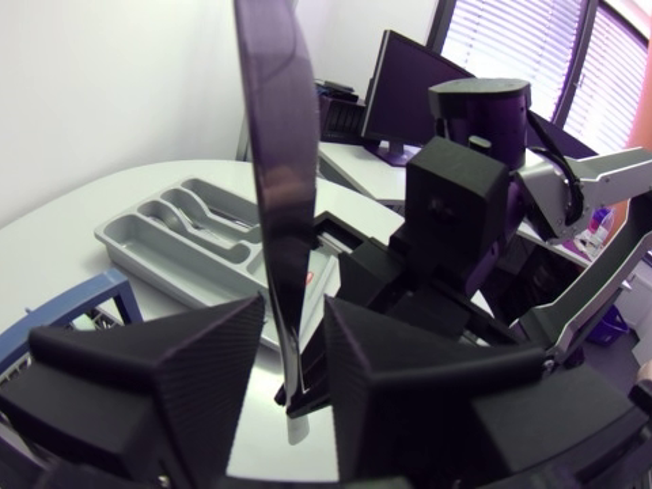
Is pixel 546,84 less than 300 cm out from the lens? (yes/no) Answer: yes
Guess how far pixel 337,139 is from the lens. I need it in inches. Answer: Depth: 52 in.
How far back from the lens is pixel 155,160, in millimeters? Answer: Looks like 810 mm.
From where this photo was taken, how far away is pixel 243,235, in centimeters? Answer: 56 cm, roughly.
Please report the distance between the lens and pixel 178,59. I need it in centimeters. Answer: Roughly 69 cm from the viewpoint.
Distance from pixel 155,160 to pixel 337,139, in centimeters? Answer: It's about 80 cm.
